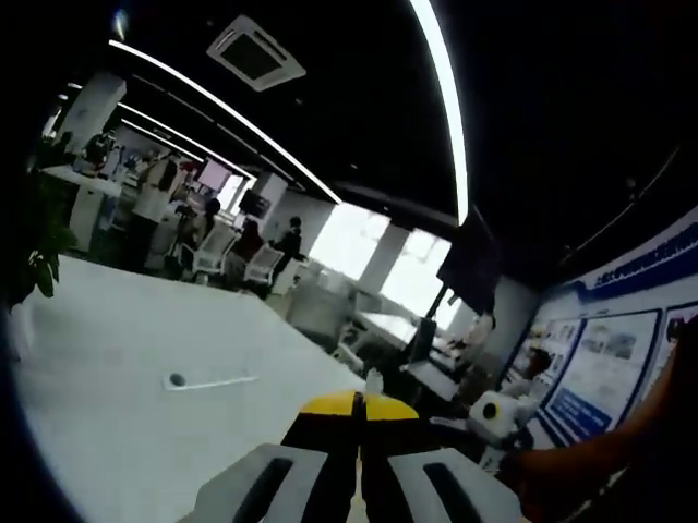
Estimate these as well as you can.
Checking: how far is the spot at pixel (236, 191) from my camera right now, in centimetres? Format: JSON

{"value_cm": 513.6}

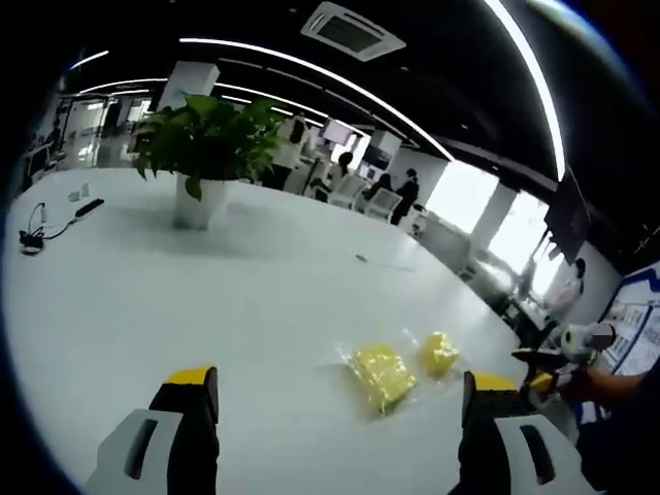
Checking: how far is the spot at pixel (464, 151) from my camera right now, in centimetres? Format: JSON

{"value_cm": 407.4}

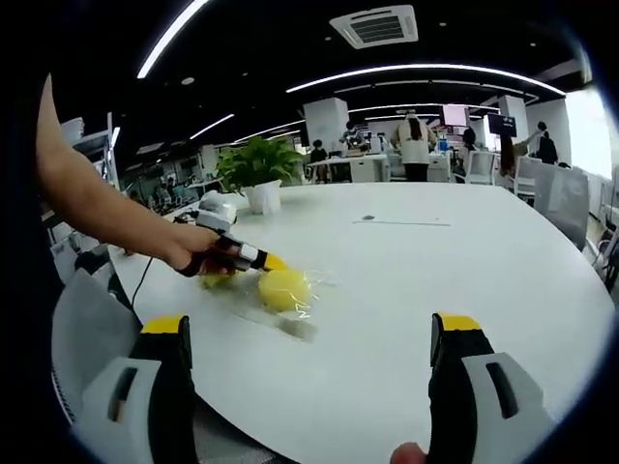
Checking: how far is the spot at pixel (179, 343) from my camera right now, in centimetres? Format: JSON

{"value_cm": 6.8}

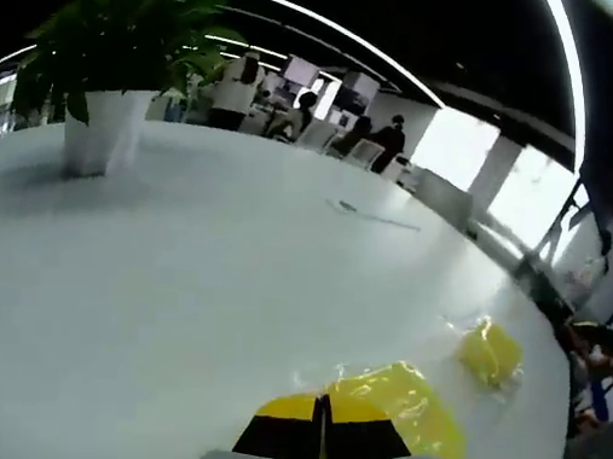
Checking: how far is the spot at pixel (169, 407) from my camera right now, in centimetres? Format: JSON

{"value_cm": 9.9}

